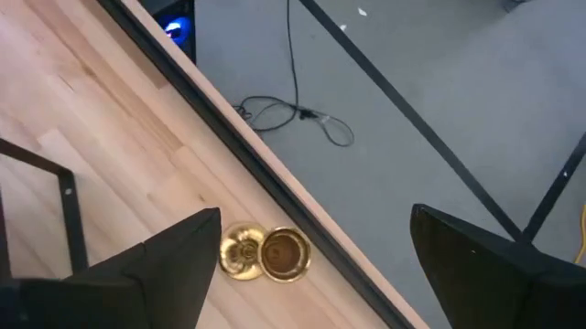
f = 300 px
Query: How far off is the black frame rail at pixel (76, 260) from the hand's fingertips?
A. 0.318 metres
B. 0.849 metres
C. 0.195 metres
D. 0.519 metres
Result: A
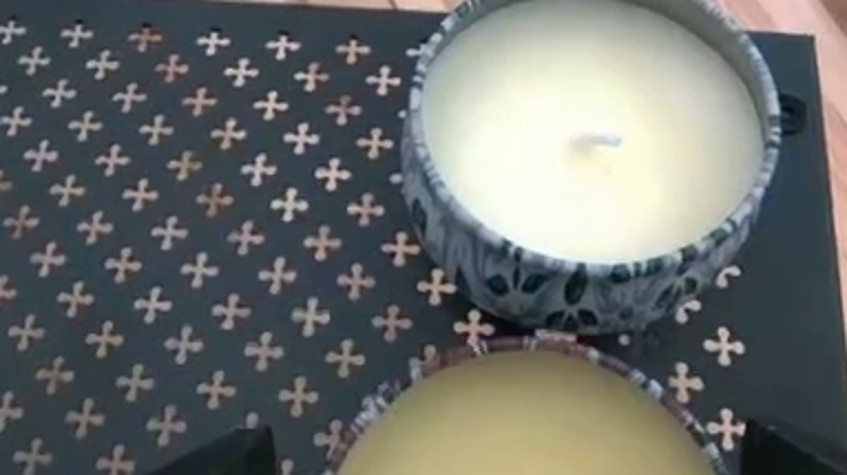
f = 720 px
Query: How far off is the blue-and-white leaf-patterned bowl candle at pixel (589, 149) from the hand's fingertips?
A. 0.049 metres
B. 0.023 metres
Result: A
